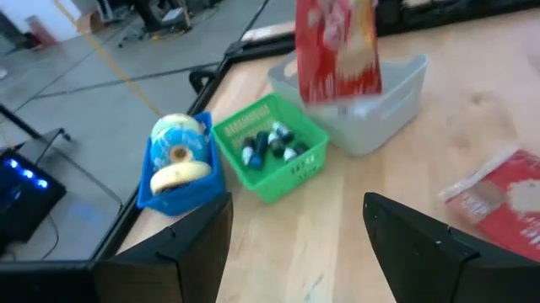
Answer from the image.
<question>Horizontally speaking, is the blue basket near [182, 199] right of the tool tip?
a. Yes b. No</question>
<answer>b</answer>
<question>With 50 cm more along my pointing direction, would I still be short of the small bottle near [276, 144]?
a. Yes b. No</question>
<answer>b</answer>
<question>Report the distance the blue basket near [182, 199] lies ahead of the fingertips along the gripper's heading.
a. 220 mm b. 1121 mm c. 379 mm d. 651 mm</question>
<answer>a</answer>
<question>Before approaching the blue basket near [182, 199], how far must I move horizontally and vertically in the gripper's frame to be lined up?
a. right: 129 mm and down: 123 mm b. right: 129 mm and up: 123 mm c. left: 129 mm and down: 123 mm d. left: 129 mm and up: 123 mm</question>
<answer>c</answer>
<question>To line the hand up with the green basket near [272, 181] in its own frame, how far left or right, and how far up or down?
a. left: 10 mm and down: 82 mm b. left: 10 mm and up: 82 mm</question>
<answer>a</answer>
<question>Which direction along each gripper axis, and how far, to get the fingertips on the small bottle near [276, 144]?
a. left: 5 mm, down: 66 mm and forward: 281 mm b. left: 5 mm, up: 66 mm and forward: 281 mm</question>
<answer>a</answer>
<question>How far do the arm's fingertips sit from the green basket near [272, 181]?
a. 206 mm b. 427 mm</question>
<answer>a</answer>
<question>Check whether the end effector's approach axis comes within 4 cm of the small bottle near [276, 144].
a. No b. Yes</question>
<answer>a</answer>
